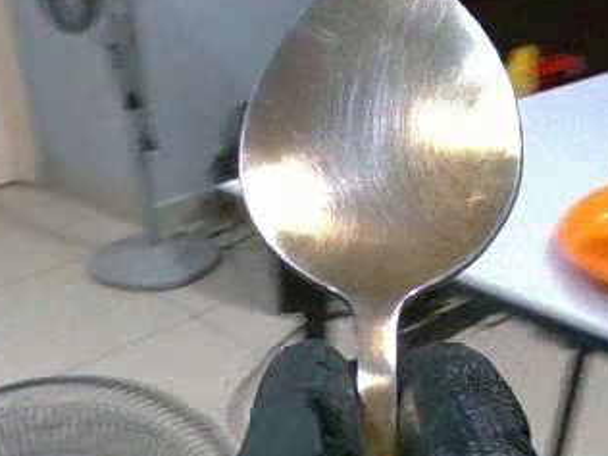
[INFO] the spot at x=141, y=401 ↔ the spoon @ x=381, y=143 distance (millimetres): 676
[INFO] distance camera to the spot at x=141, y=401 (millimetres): 747
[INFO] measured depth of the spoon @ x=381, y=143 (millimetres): 118
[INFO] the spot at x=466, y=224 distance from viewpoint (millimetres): 112
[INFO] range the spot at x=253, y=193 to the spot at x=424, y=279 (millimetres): 31
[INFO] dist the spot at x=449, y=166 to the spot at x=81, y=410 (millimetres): 687
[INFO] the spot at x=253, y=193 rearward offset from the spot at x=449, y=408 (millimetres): 48
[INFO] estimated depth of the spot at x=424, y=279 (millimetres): 111
